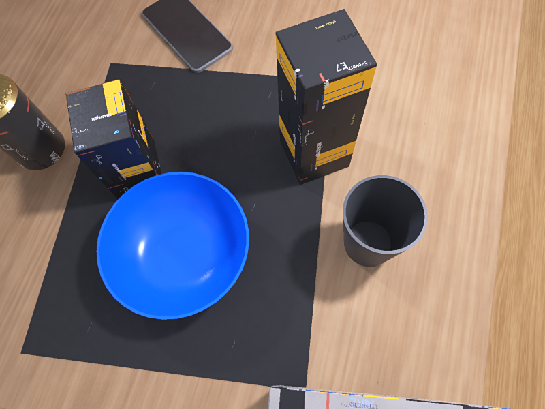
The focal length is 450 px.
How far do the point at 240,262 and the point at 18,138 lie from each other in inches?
11.66

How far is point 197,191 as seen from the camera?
540 millimetres

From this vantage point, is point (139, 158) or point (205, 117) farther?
point (205, 117)

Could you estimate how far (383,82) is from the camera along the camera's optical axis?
624 millimetres

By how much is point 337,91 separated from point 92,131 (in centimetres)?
25.0

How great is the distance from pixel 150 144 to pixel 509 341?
107.4 centimetres

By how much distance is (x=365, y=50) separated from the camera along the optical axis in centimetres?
39.5

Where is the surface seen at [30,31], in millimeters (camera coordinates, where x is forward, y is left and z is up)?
(681, 366, 262)

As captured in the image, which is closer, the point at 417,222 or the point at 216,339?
the point at 417,222

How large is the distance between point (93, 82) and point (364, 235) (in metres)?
0.44

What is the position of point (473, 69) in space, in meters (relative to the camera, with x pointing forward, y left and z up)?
(0.626, -0.279, 0.187)

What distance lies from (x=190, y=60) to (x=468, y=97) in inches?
15.28

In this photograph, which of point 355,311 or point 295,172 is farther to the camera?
point 295,172

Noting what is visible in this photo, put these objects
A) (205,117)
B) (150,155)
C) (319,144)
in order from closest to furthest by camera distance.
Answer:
(319,144) → (150,155) → (205,117)

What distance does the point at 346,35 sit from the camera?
0.40 m

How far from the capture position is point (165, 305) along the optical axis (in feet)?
1.63

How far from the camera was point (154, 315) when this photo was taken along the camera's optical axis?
1.530 ft

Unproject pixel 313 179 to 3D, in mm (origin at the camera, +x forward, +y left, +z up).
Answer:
(569, -51, 31)

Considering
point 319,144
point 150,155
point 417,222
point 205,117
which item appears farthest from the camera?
point 205,117

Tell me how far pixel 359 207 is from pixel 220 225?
16.6 centimetres

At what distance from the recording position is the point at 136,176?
0.53 meters

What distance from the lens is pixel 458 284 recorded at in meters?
0.52

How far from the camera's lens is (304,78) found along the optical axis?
386 mm
